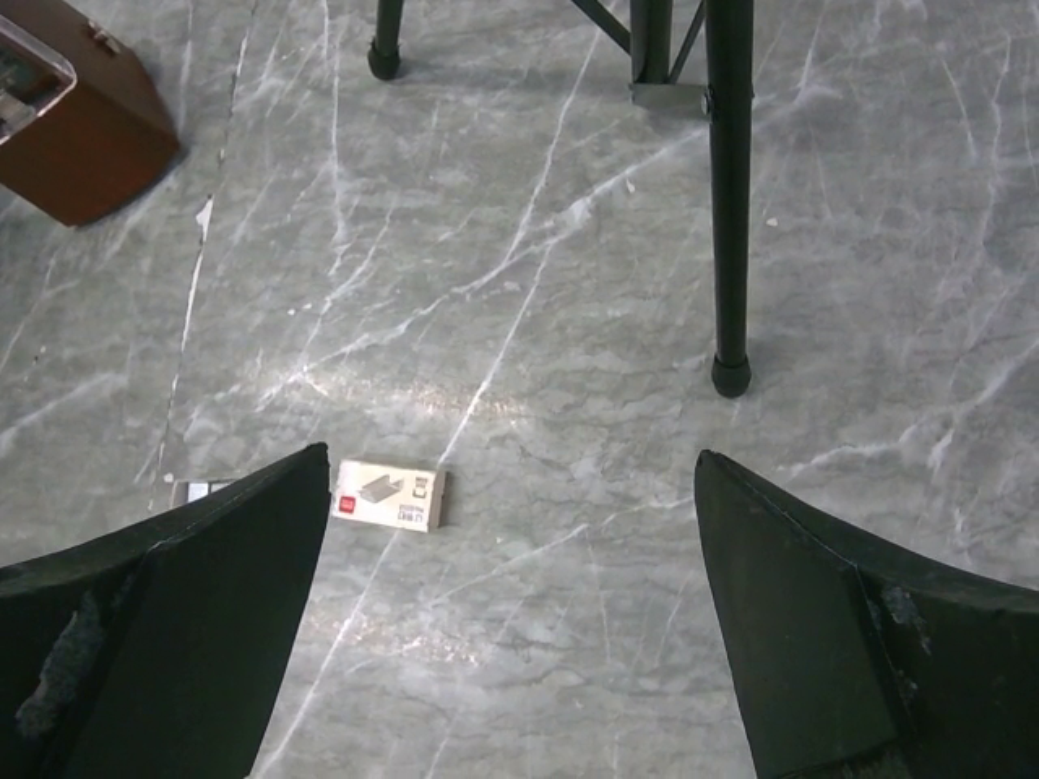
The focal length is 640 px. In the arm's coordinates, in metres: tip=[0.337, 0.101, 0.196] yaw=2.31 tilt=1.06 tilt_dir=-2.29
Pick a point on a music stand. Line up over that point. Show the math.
Music stand: at (726, 195)
Spot straight below the gripper: (595, 483)
Gap right in the image: about 0.059 m
Gap up in the image: about 0.096 m
Image right, in the arm's axes = (cos(yaw), sin(yaw)) = (cos(2.31), sin(2.31)) = (-0.674, 0.739)
Image up, in the arm's axes = (-sin(yaw), cos(yaw)) = (-0.739, -0.674)
Move = gap right * image right + gap up * image up = 0.059 * (-0.674, 0.739) + 0.096 * (-0.739, -0.674) = (-0.111, -0.021) m
Target = tip + move = (0.337, 0.101) + (-0.111, -0.021) = (0.226, 0.080) m
Length of the move = sqrt((-0.111)^2 + (-0.021)^2) = 0.113 m
Already lined up (within 0.02 m)? 0.113 >= 0.02, so no
